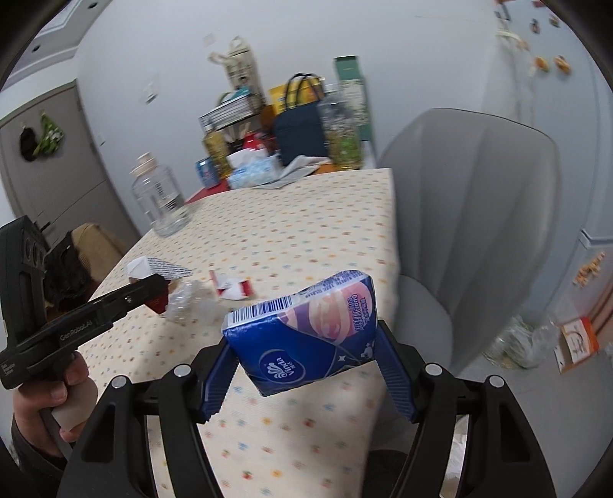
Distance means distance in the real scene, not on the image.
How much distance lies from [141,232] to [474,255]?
2.166 m

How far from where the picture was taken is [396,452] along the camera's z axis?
0.959 ft

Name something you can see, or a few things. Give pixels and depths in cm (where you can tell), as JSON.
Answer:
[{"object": "blue tissue pack", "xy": [307, 330], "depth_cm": 9.9}, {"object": "floor", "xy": [534, 390]}]

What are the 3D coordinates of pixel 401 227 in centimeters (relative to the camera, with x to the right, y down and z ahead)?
(25.1, -9.4, 58.5)

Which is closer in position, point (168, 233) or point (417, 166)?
point (417, 166)

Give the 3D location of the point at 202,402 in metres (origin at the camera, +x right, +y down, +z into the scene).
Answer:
(-0.034, 0.045, 0.061)

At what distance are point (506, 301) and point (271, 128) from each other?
38.18 inches

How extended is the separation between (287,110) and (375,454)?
0.866 metres

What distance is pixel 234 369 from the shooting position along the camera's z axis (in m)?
0.095

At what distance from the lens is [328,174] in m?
0.534

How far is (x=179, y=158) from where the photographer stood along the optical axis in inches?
43.86

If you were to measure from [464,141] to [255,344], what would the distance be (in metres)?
0.542

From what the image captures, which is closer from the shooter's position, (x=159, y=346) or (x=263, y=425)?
(x=263, y=425)

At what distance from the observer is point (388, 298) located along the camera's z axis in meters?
0.257

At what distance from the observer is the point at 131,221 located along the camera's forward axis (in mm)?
1590

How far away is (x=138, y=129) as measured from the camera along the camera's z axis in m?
1.015

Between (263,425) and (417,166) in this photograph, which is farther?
(417,166)

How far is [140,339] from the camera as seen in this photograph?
27.6cm
